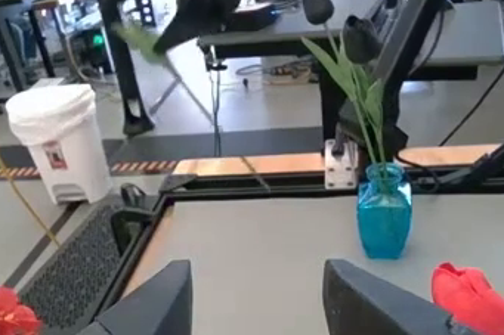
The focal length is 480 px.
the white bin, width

0.37 metres

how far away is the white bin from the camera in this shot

2.32 metres

